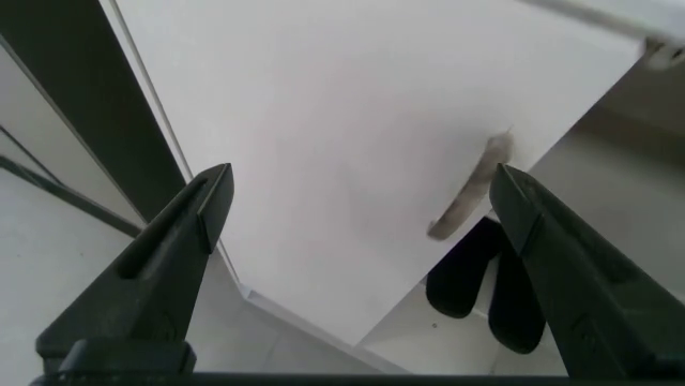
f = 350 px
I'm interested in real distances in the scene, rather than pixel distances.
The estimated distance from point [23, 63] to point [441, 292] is 58.8 centimetres.
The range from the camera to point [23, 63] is 40.9 centimetres.
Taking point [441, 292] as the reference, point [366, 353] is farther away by 16.3 centimetres.
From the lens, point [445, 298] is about 46.7 centimetres away.
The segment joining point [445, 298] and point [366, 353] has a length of 24.3 centimetres.
